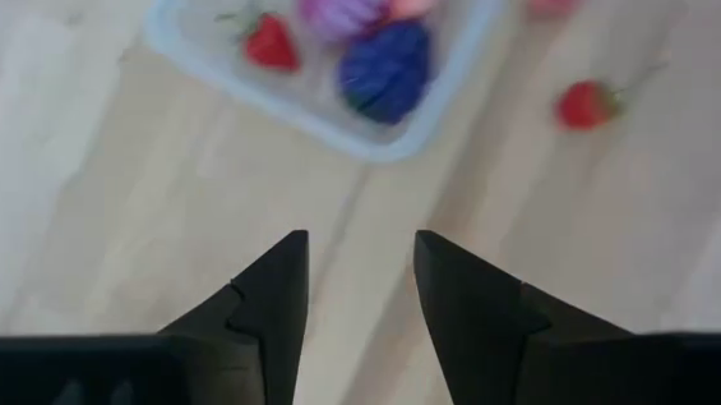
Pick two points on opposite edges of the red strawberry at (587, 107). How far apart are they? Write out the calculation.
Physical size ≈ 2.6 cm
Edge pixels: (577, 83), (595, 125)
Size in pixels = √((595 - 577)² + (125 - 83)²) = 46 px
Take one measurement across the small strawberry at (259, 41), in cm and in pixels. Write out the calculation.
Physical size ≈ 3.0 cm
Edge pixels: (245, 52), (284, 22)
Size in pixels = √((284 - 245)² + (52 - 22)²) = 49 px
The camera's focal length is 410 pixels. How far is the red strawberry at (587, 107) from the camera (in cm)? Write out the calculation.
Depth = focal length · physical size / size in pixels = 410 · 2.6 / 46 = 23.2 cm
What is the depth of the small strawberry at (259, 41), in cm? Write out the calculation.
Depth = focal length · physical size / size in pixels = 410 · 3.0 / 49 = 25.1 cm
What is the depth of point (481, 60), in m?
0.25
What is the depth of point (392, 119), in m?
0.22
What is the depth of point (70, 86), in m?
0.30
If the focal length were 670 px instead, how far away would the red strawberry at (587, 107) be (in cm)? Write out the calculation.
Depth = focal length · physical size / size in pixels = 670 · 2.6 / 46 = 37.9 cm
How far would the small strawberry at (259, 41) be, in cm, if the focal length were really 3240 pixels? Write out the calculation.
Depth = focal length · physical size / size in pixels = 3240 · 3.0 / 49 = 198.4 cm
